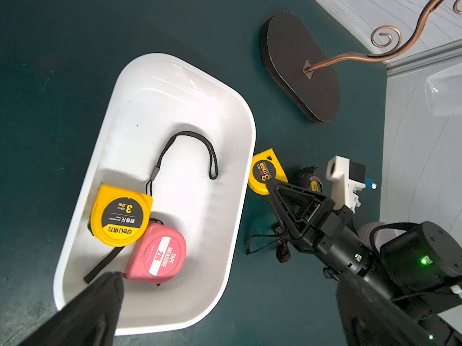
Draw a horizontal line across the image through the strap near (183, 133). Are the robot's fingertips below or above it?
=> Below
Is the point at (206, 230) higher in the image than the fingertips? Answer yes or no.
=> Yes
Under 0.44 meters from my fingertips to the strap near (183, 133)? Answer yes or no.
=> Yes
